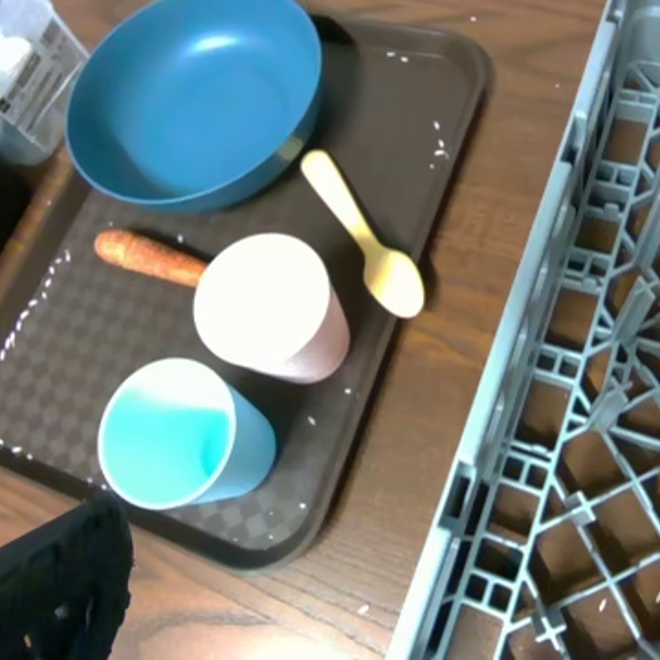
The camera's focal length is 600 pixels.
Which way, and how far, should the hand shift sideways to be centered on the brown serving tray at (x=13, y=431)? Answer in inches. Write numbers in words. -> eleven inches to the left
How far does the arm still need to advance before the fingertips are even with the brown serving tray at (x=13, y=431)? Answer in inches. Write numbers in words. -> eleven inches
